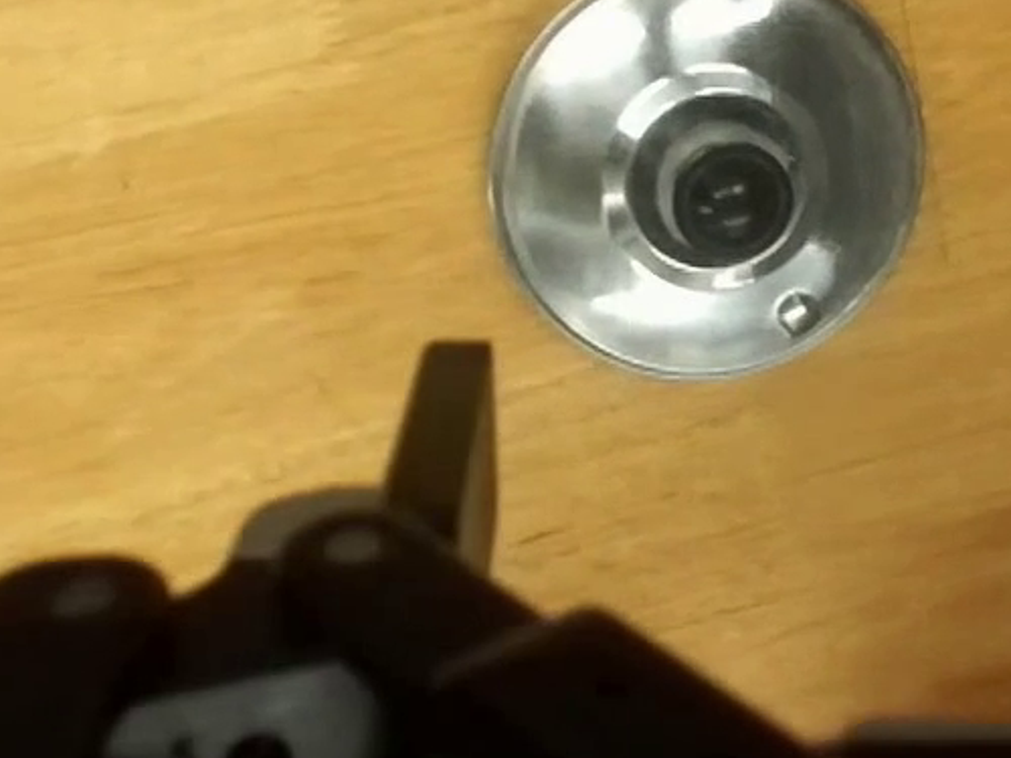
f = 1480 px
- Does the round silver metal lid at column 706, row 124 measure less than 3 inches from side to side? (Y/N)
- N
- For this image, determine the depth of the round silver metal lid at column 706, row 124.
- approx. 29.9 centimetres
